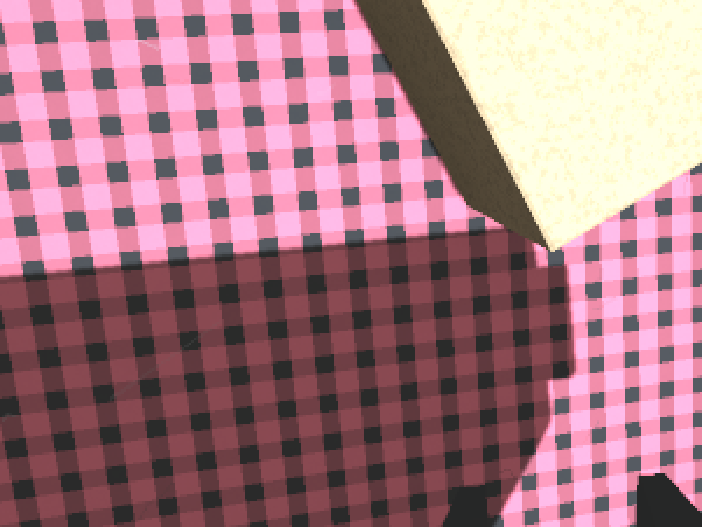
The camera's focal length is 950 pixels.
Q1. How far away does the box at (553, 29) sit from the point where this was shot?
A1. 0.169 metres from the camera.

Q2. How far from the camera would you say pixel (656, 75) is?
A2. Around 0.173 metres.

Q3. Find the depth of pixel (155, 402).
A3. Looks like 0.246 metres.

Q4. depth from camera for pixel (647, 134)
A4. Looks like 0.175 metres.

